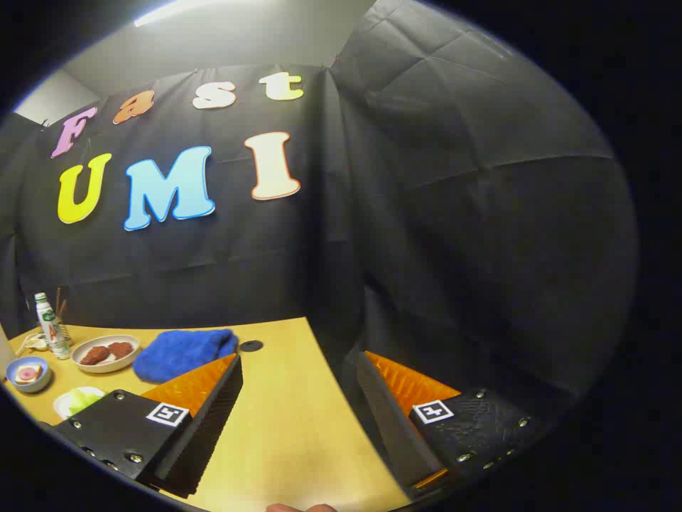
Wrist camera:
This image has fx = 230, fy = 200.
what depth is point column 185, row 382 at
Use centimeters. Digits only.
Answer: 7.9
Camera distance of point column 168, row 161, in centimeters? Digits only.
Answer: 51.9
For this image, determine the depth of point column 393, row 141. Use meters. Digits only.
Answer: 0.490
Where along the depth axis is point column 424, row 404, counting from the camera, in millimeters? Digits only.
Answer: 70
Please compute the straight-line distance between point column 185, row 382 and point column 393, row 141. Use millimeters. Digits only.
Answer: 601
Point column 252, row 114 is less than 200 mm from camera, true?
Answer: no
